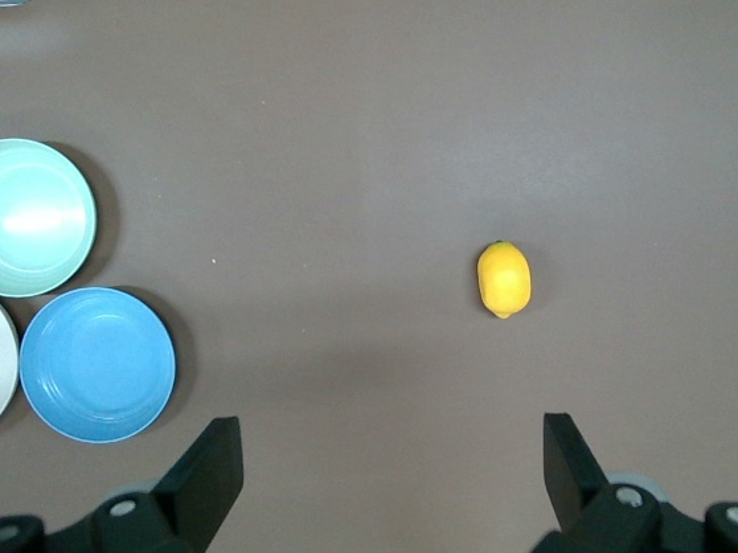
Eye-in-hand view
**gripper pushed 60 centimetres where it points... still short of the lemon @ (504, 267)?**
No

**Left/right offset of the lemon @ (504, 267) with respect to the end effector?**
The off-center distance of the lemon @ (504, 267) from the gripper centerline is 10.6 centimetres right.

